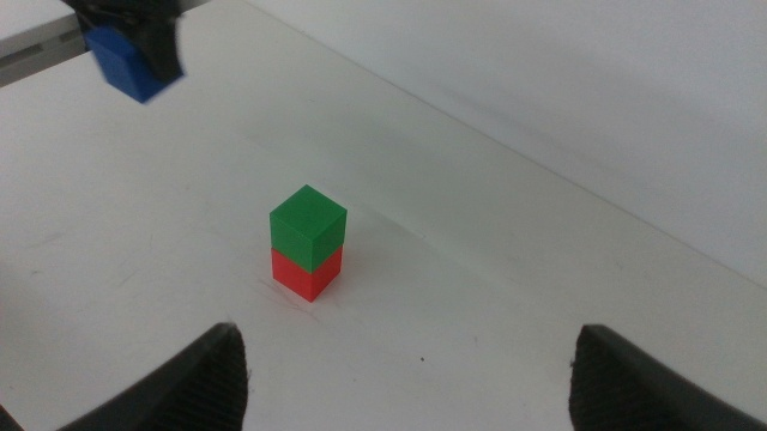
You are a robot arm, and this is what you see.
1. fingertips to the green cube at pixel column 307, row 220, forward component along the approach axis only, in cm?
34.3
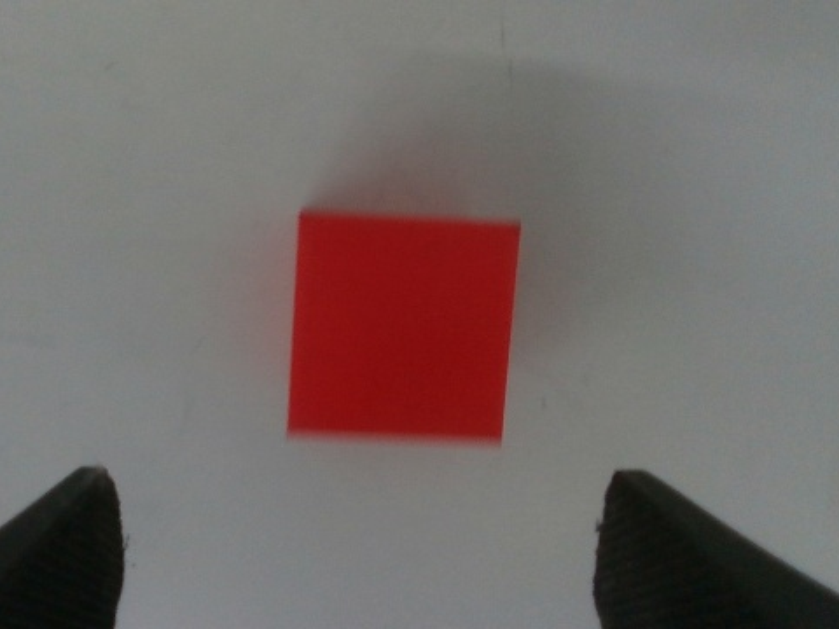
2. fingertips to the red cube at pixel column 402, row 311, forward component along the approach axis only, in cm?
6.0
